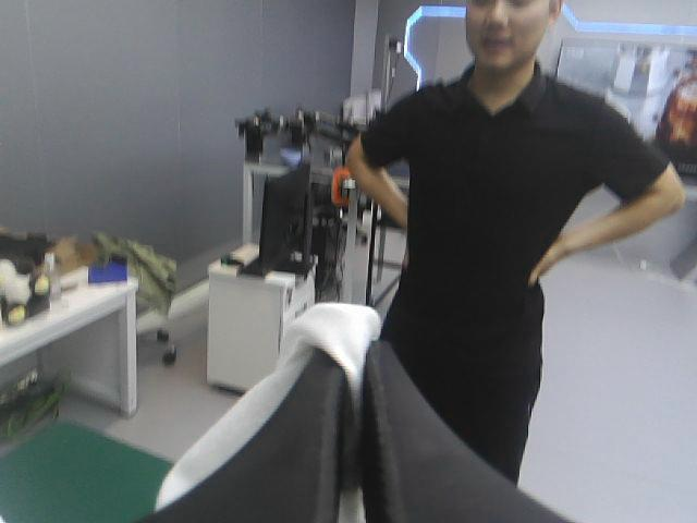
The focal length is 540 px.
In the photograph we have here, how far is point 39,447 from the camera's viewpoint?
101.4 cm

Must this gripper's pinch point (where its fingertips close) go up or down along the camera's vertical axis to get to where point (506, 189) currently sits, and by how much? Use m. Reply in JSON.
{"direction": "up", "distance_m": 0.131}

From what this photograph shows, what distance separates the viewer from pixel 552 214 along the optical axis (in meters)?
1.156

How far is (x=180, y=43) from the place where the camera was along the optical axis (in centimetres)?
332.3

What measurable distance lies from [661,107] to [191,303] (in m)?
4.099

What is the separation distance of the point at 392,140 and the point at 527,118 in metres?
0.312

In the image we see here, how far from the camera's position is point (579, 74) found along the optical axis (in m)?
4.764

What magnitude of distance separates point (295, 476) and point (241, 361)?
2.492 m

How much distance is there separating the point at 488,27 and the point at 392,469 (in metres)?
1.058

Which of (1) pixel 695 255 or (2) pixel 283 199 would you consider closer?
(2) pixel 283 199

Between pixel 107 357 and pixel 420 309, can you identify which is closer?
pixel 420 309

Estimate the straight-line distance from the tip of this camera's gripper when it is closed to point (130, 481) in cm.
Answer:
99.1

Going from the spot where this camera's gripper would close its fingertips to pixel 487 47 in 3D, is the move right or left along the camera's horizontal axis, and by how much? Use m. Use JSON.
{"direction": "right", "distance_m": 0.268}

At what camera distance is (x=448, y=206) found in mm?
1195

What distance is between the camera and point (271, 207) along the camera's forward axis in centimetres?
232.2

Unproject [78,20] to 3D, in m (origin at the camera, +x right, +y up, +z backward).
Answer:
(-1.313, 1.058, -2.659)

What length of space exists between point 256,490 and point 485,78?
3.722ft

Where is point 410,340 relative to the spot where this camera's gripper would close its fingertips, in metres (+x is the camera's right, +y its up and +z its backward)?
(0.154, -0.227, -1.214)

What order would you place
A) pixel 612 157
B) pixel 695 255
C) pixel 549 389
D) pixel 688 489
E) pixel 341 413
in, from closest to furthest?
pixel 341 413
pixel 612 157
pixel 688 489
pixel 549 389
pixel 695 255

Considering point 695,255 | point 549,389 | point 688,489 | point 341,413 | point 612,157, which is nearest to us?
point 341,413

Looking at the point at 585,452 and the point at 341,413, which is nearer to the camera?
the point at 341,413

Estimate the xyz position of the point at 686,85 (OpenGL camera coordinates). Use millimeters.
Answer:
(2798, 1243, -4475)

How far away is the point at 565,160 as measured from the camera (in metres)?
1.106

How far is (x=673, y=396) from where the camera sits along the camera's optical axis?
270.7 cm

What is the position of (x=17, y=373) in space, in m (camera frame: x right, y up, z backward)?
(-1.518, -0.632, -2.504)

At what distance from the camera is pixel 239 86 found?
12.931 feet

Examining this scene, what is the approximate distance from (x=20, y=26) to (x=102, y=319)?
53.00 inches
